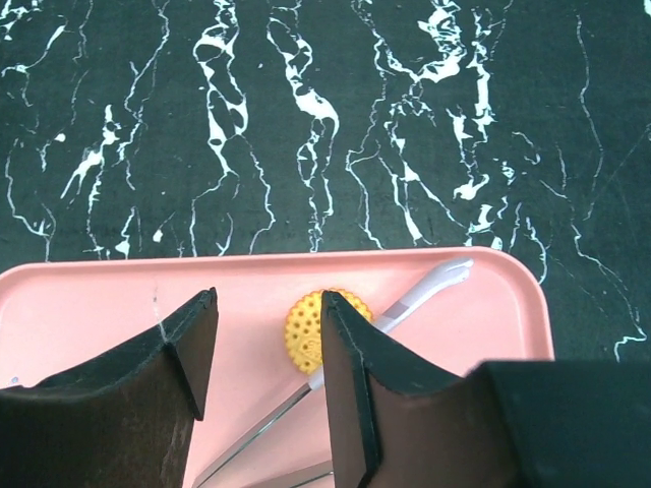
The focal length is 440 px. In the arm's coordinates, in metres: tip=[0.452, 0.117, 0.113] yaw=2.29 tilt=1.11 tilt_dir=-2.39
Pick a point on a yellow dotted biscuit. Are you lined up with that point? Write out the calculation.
Yellow dotted biscuit: pixel (304, 315)
Spot straight below the gripper: (283, 320)
Offset right in the picture ≈ 0.011 m
Offset up in the picture ≈ 0.002 m
Picture right, in the arm's axes = (cos(yaw), sin(yaw)) = (cos(2.29), sin(2.29)) = (-0.659, 0.752)
Picture up, in the arm's axes = (-sin(yaw), cos(yaw)) = (-0.752, -0.659)
Move = offset right × picture right + offset up × picture up = 0.011 × (-0.659, 0.752) + 0.002 × (-0.752, -0.659) = (-0.009, 0.007) m
Target = tip + move = (0.452, 0.117) + (-0.009, 0.007) = (0.443, 0.124) m
Distance to move = √((-0.009)² + 0.007²) = 0.011 m
Lined up (within 0.02 m)? 0.011 < 0.02, so yes
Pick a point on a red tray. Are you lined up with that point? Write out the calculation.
Red tray: pixel (58, 310)
Spot straight below the gripper: (283, 320)
Offset right in the picture ≈ -0.127 m
Offset up in the picture ≈ 0.006 m
Picture right, in the arm's axes = (cos(yaw), sin(yaw)) = (cos(2.29), sin(2.29)) = (-0.659, 0.752)
Picture up, in the arm's axes = (-sin(yaw), cos(yaw)) = (-0.752, -0.659)
Move = offset right × picture right + offset up × picture up = -0.127 × (-0.659, 0.752) + 0.006 × (-0.752, -0.659) = (0.079, -0.099) m
Target = tip + move = (0.452, 0.117) + (0.079, -0.099) = (0.531, 0.018) m
Distance to move = √(0.079² + (-0.099)²) = 0.127 m
Lined up (within 0.02 m)? 0.127 ≥ 0.02, so no
